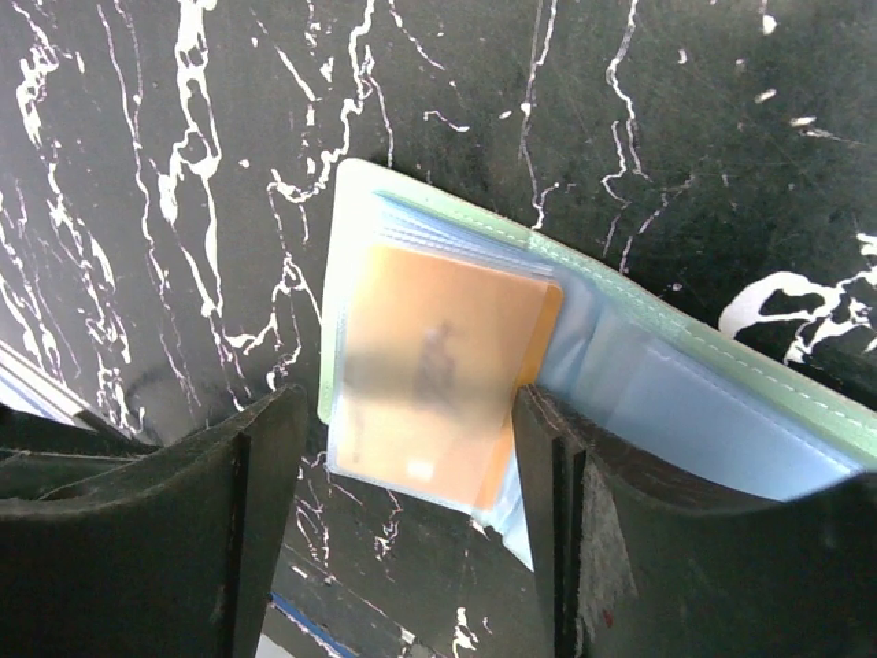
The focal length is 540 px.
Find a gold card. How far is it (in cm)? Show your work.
Location: (446, 336)
Edges: (344, 351), (512, 394)
Size in the image = sqrt((512 - 344)^2 + (394 - 351)^2) = 173 px
Actual size: about 4.8 cm
Depth = focal length * actual size / size in the image = 540 * 4.8 / 173 = 15.0 cm
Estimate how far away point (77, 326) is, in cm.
33.8
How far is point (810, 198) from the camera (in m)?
0.099
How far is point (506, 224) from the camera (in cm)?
13.3
